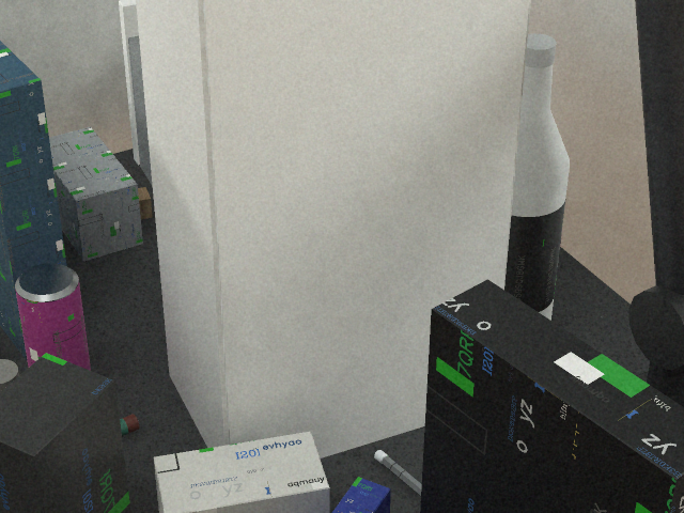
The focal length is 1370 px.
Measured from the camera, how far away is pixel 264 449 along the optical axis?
107.4 cm

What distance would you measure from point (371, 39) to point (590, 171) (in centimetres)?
82.7

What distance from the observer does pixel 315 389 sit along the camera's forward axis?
112.0cm

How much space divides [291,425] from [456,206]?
0.753 feet

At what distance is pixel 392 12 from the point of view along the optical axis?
951 mm

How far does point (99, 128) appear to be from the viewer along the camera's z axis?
161.9cm

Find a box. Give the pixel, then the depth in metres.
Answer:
(94, 196), 1.362 metres

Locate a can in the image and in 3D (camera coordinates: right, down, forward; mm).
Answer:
(52,314), at (-241, 49, 1139)

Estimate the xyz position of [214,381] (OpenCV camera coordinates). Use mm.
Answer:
(-102, 100, 1096)

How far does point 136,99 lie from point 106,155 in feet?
0.860

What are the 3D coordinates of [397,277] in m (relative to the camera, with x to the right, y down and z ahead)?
(0.044, 0.017, 1.089)

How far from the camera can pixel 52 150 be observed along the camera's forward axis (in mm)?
1432

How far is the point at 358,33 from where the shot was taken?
949mm

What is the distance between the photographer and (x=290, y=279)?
1.044 m

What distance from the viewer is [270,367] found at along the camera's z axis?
108.5 centimetres

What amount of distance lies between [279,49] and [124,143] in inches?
29.59

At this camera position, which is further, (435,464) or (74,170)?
(74,170)
